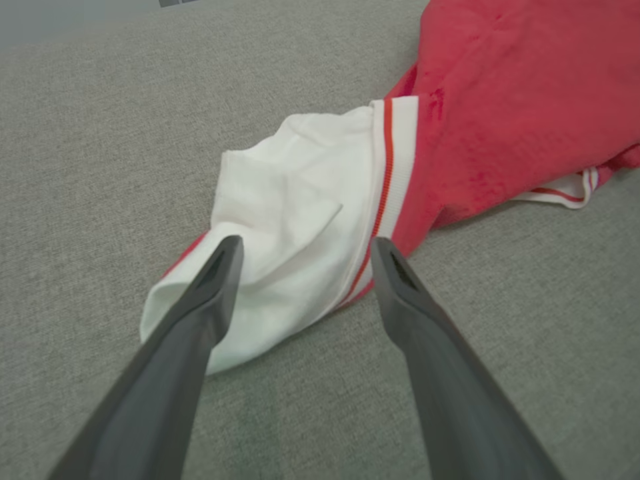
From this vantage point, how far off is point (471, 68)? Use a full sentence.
In this image, the depth of point (471, 68) is roughly 5.9 in.
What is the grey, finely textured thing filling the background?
It is a flat grey surface that looks covered in woven fabric.
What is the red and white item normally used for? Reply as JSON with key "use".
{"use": "being worn as clothing"}
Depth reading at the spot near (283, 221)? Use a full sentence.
The spot near (283, 221) appears at a camera distance of 4.5 in.
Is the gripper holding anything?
No, its jaws are open and don't appear to be gripping anything.
